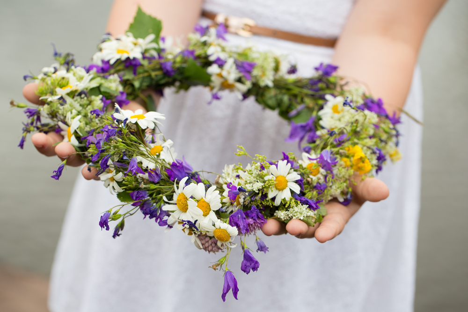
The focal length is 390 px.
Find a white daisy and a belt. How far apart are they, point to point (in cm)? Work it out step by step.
White daisy: at (139, 117), depth ≈ 26.6 cm
Belt: at (254, 29), depth ≈ 45.8 cm
Difference across the image ≈ 15.3 cm
Depth difference = 45.8 - 26.6 = 19.2 cm
Straight-line distance = √(difference across the image² + depth difference²) = √(15.3² + 19.2²) = 24.6 cm
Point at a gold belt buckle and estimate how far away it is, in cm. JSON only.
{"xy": [236, 24], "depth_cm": 45.2}
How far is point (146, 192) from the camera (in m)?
0.267
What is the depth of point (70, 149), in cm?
28.9
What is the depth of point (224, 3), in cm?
45.0
